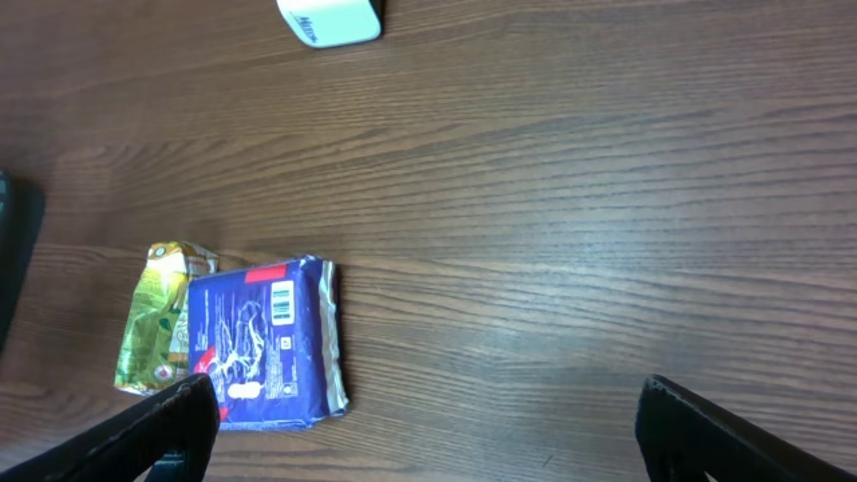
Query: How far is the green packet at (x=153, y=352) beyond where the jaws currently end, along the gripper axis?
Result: about 23.6 cm
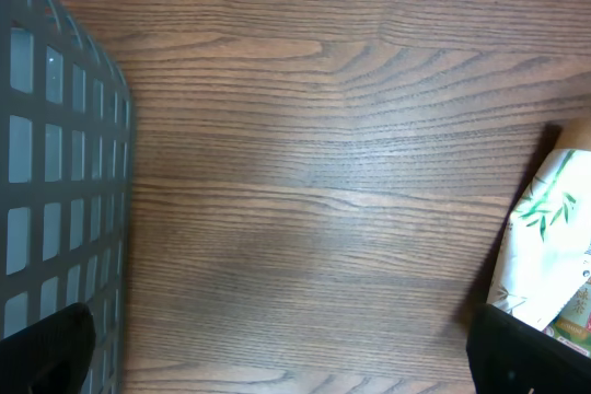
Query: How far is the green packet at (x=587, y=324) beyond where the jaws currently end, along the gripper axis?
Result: about 12.9 cm
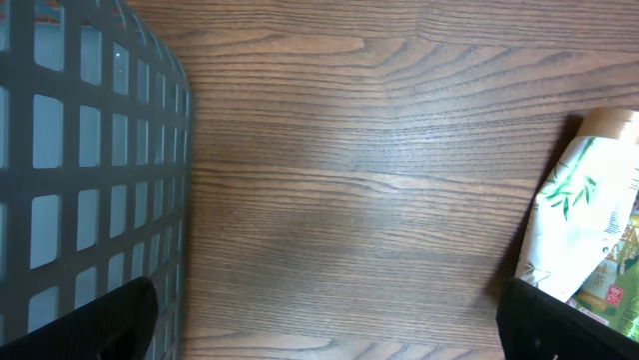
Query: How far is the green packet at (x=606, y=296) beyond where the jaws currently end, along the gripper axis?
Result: about 12.9 cm
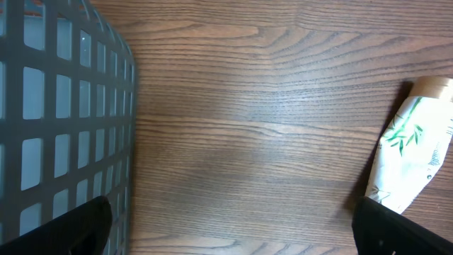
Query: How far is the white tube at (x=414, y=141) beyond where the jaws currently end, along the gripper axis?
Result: about 16.3 cm
